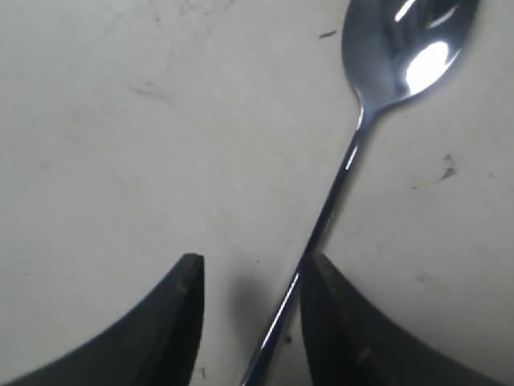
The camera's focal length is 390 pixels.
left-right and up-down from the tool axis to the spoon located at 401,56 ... Right by 0.044 metres / up by 0.064 metres.
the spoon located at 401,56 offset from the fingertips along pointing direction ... 0.020 metres.
